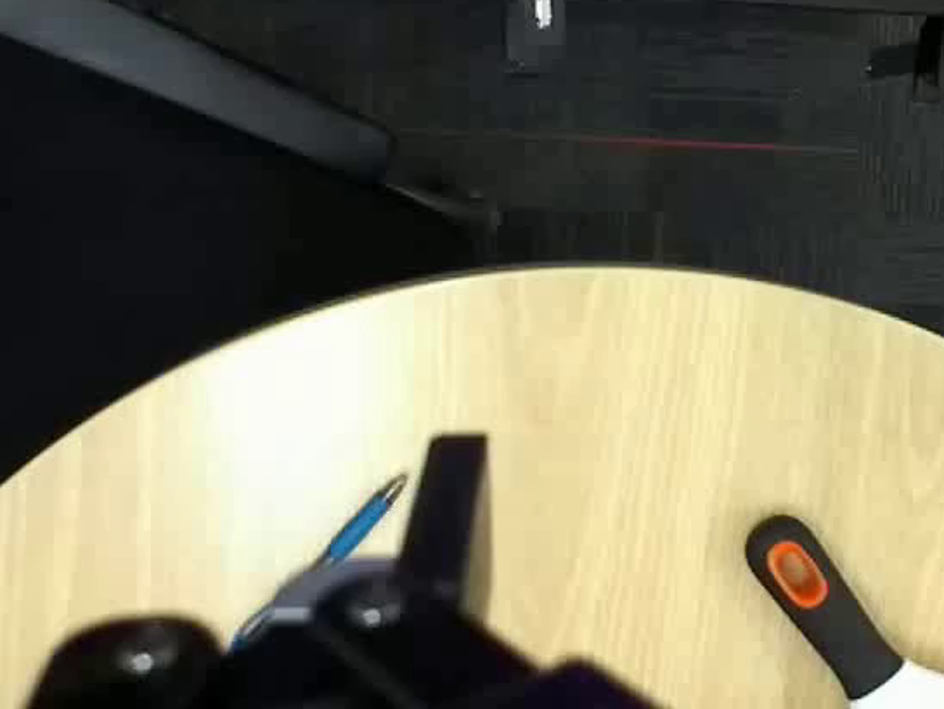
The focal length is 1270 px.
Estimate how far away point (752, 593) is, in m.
0.683
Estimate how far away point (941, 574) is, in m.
0.691
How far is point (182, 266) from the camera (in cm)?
84.6
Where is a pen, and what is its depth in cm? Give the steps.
Position in the image: (368, 515)
Edges: (327, 564), (402, 473)
Apparent size = √((402 - 327)² + (564 - 473)²) = 118 px
Real size ≈ 6.1 cm
Distance = focal length × real size / apparent size = 1270 × 6.1 / 118 = 65.7 cm
